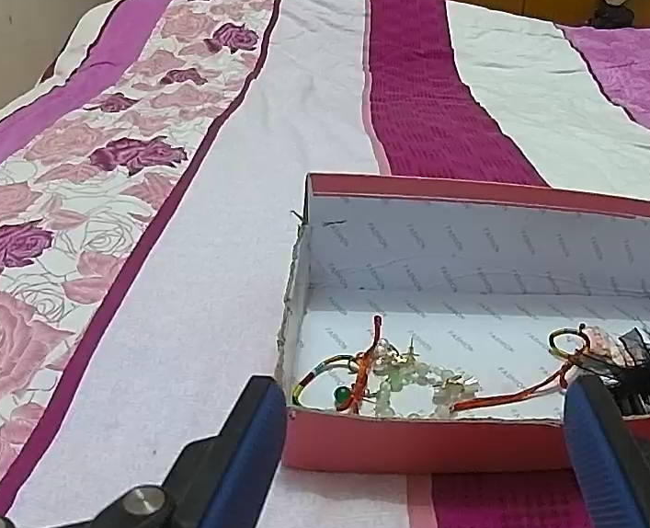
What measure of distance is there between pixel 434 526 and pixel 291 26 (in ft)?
3.494

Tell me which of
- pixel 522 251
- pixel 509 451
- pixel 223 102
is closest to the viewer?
pixel 509 451

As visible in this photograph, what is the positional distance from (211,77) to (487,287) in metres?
0.698

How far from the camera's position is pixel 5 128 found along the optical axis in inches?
28.64

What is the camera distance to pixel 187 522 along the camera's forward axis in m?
0.075

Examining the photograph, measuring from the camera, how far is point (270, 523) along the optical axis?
0.235 m

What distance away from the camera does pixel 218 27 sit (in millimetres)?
1087

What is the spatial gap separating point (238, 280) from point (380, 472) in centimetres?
18.7

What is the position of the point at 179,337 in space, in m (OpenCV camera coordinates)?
(-0.092, 0.045, 0.345)

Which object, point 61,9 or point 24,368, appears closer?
point 24,368

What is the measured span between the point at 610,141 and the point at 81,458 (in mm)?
722

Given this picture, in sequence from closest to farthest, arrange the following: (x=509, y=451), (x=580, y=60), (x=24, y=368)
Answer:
(x=509, y=451)
(x=24, y=368)
(x=580, y=60)

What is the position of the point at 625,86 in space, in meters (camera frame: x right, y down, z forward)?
(0.579, -0.350, 0.953)

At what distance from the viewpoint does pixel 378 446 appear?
0.814 ft

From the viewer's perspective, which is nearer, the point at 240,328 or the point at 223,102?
the point at 240,328

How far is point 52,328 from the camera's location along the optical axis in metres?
0.344

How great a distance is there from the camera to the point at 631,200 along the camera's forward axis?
338 mm

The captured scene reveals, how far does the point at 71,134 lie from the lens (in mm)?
671

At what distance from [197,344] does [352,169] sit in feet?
0.966

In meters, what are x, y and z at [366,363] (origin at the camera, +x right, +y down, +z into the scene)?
(0.023, 0.057, 0.320)

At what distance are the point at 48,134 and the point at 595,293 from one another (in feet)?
2.234

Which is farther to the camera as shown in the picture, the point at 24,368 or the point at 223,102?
the point at 223,102

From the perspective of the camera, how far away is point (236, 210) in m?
0.494
